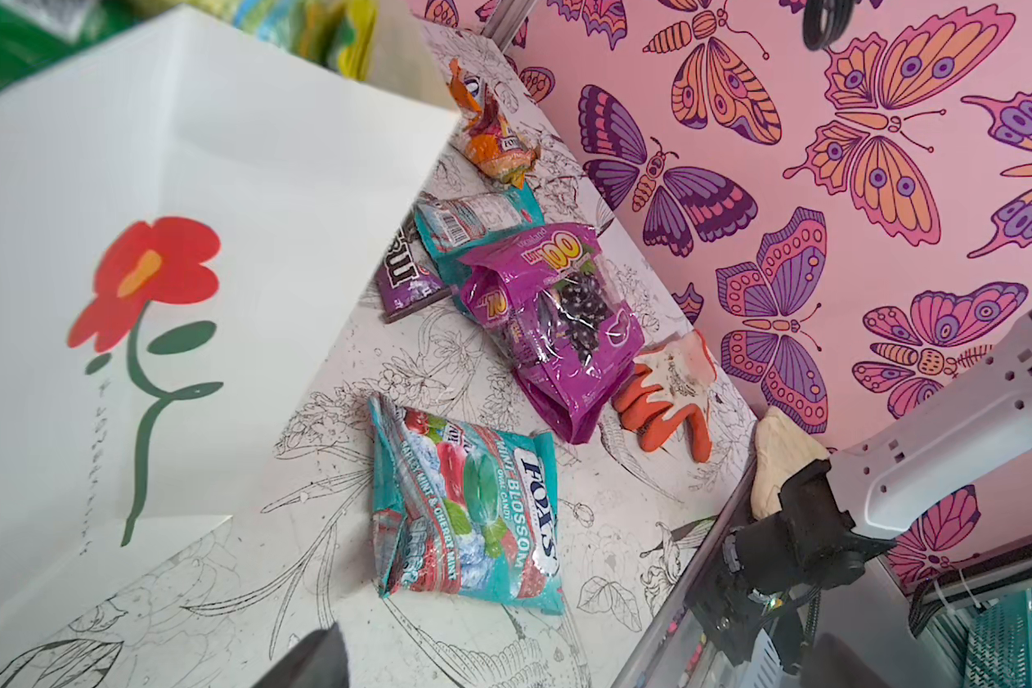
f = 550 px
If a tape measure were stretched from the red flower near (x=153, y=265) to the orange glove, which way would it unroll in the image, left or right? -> right
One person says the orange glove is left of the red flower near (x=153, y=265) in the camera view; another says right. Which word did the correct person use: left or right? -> right
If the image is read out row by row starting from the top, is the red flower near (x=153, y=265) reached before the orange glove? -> yes
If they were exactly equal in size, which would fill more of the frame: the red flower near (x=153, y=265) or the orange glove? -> the red flower
